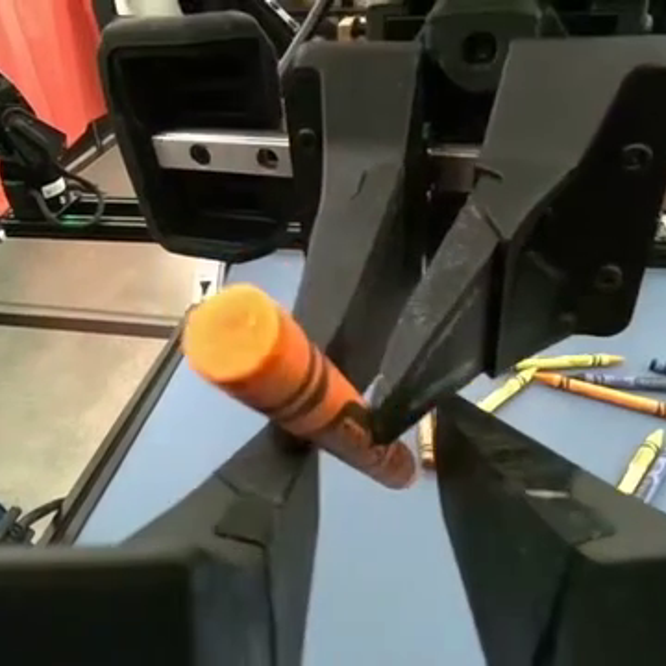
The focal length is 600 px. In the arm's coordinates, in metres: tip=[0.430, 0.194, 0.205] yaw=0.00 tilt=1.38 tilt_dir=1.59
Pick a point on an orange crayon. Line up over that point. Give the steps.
Orange crayon: at (250, 352)
Going straight down, the gripper lands at: (370, 431)
Error right in the image: about -0.013 m
Error up in the image: about -0.039 m, after correcting for the viewing angle (in raw pixels, the point is above the landing spot)
Image right, in the arm's axes = (cos(yaw), sin(yaw)) = (cos(0.00), sin(0.00)) = (1.000, 0.000)
Image up, in the arm's axes = (-sin(yaw), cos(yaw)) = (0.000, 1.000)
Move = error right * image right + error up * image up = -0.013 * (1.000, 0.000) + (-0.039) * (0.000, 1.000) = (-0.013, -0.039) m
New position = tip + move = (0.430, 0.194) + (-0.013, -0.039) = (0.417, 0.155) m
Length of the move = sqrt((-0.013)^2 + (-0.039)^2) = 0.041 m
Lined up before moving (within 0.02 m)? 0.041 >= 0.02, so no
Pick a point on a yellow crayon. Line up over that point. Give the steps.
Yellow crayon: at (644, 454)
Going straight down, the gripper lands at: (370, 431)
Error right in the image: about 0.172 m
Error up in the image: about 0.178 m, after correcting for the viewing angle (in raw pixels, the point is below the landing spot)
Image right, in the arm's axes = (cos(yaw), sin(yaw)) = (cos(0.00), sin(0.00)) = (1.000, 0.000)
Image up, in the arm's axes = (-sin(yaw), cos(yaw)) = (0.000, 1.000)
Move = error right * image right + error up * image up = 0.172 * (1.000, 0.000) + 0.178 * (0.000, 1.000) = (0.172, 0.178) m
New position = tip + move = (0.430, 0.194) + (0.172, 0.178) = (0.602, 0.372) m
Length of the move = sqrt(0.172^2 + 0.178^2) = 0.248 m
Lined up before moving (within 0.02 m)? 0.248 >= 0.02, so no
